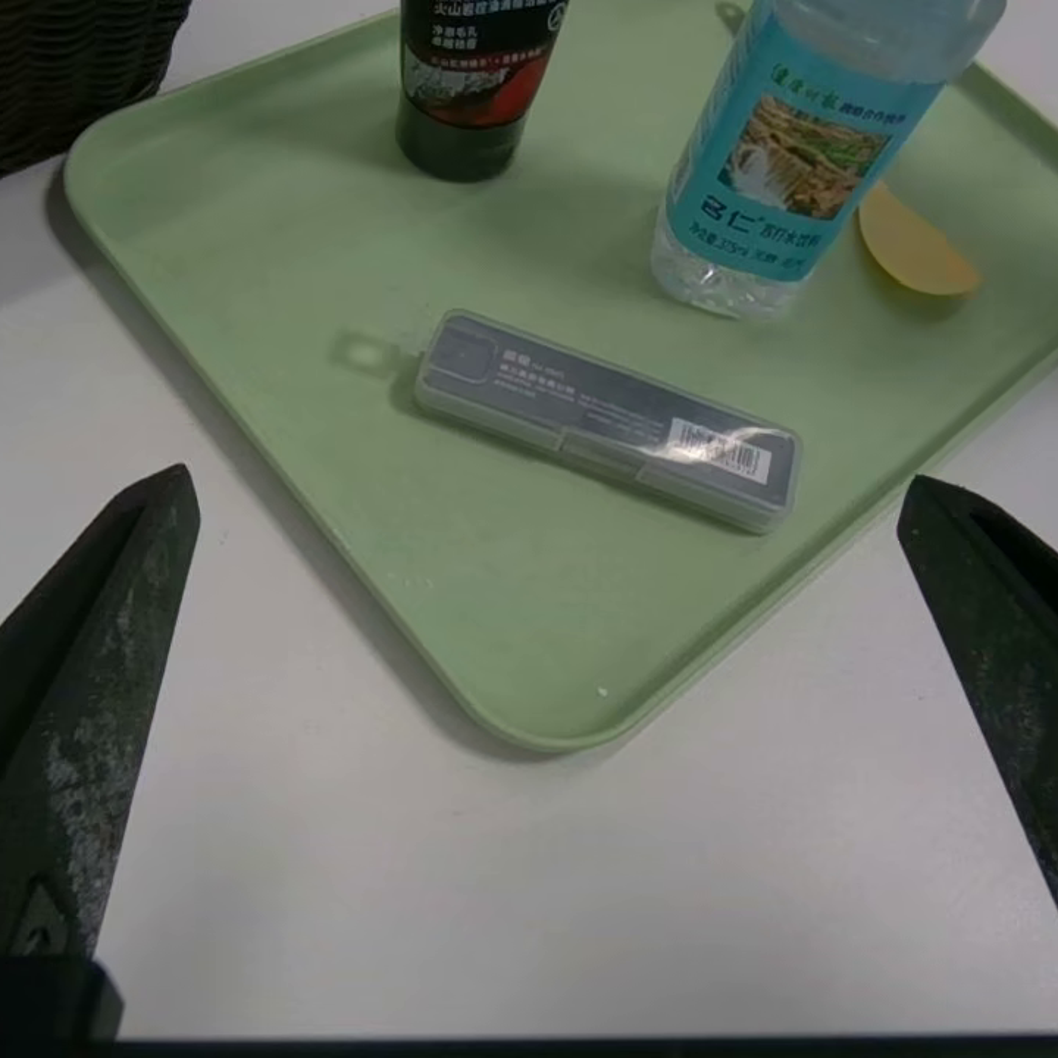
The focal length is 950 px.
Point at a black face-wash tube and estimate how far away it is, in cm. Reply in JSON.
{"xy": [506, 46], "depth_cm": 30.8}
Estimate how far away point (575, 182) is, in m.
0.366
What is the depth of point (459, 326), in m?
0.308
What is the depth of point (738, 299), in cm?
34.0
